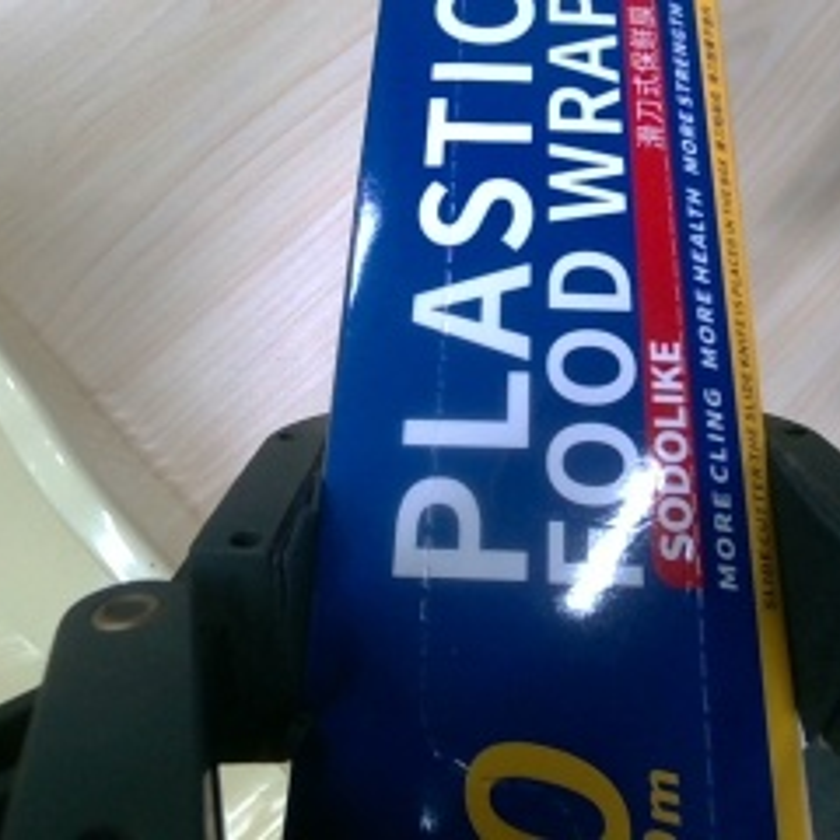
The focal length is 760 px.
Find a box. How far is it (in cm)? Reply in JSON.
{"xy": [551, 684], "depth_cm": 7.9}
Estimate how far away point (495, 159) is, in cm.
11.0
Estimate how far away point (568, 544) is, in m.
0.085
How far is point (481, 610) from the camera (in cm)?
8.2
